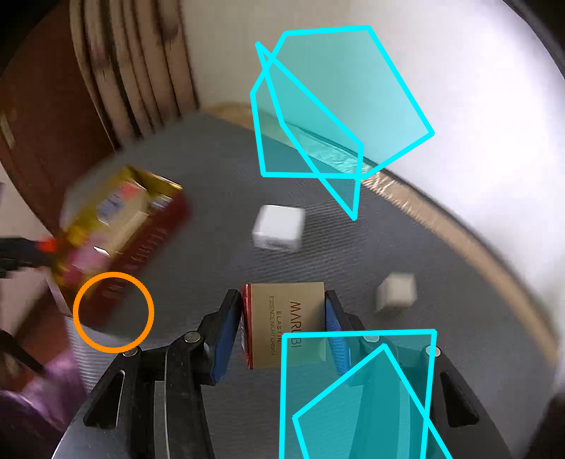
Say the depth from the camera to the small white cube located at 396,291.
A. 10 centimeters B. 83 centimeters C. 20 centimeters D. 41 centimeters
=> C
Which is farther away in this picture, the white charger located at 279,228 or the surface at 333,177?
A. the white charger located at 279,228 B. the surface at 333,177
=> B
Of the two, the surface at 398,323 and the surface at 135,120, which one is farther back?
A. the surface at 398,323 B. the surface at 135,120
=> B
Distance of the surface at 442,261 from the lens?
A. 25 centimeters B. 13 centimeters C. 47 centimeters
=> A
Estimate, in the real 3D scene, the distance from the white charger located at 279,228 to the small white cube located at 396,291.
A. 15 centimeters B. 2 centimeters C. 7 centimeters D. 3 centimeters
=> A
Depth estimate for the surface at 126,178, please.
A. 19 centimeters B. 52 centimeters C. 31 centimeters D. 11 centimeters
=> C
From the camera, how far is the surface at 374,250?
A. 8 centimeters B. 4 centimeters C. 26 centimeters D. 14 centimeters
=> C
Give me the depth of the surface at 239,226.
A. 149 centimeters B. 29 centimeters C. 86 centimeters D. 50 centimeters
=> B
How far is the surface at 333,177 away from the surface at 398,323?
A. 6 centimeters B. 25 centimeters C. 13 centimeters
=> B
